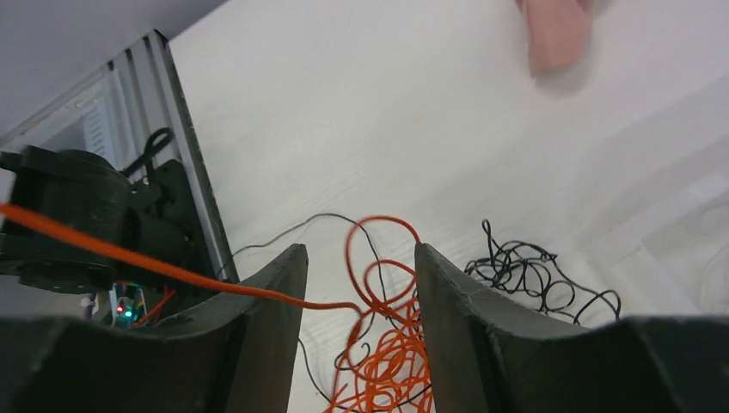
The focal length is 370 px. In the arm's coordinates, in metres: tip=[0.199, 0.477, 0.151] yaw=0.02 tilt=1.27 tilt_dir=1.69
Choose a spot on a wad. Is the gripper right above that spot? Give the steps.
Wad: pixel (387, 353)
Spot straight below the gripper: (416, 294)
Error right in the picture ≈ -0.024 m
Error up in the picture ≈ -0.041 m
Picture right, in the arm's axes = (cos(yaw), sin(yaw)) = (cos(0.02), sin(0.02)) = (1.000, 0.020)
Picture up, in the arm's axes = (-sin(yaw), cos(yaw)) = (-0.020, 1.000)
Move = error right × picture right + error up × picture up = -0.024 × (1.000, 0.020) + (-0.041) × (-0.020, 1.000) = (-0.023, -0.041) m
Goal = tip + move = (0.199, 0.477) + (-0.023, -0.041) = (0.176, 0.436) m
Length of the move = √((-0.023)² + (-0.041)²) = 0.047 m
Lined up (within 0.02 m)? 0.047 ≥ 0.02, so no
